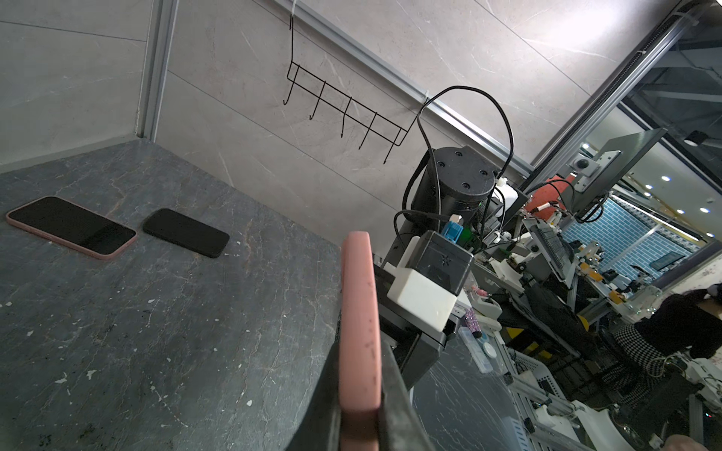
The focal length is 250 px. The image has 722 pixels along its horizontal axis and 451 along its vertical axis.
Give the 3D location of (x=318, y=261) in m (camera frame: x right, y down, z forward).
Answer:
(-0.118, 0.120, 0.713)

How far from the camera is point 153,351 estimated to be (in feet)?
1.220

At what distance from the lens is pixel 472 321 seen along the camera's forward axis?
851 millimetres

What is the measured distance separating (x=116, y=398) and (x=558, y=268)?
0.896 meters

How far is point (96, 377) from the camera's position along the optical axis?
1.058 feet

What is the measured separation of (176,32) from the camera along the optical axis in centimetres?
65.2

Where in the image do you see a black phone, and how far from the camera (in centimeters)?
[186,232], 54.4 centimeters

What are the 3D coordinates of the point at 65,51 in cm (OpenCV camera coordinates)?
(-56.6, -29.5, 48.4)

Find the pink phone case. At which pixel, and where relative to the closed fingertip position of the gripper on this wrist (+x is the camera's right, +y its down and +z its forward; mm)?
(358, 313), offset (0, -22, -15)

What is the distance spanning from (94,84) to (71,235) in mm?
352

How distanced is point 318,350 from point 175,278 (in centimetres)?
30.1

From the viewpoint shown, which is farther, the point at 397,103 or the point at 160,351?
the point at 397,103

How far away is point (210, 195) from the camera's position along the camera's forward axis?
68.2 centimetres

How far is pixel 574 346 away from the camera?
1.435 meters

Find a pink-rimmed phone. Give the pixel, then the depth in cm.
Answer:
[70, 226], 42.9 cm

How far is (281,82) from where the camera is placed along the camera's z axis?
0.682 m

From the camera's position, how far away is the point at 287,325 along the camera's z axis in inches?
20.33

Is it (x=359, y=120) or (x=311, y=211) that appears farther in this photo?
(x=311, y=211)

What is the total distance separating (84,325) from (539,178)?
95.9cm

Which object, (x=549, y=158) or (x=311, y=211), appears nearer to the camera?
(x=549, y=158)
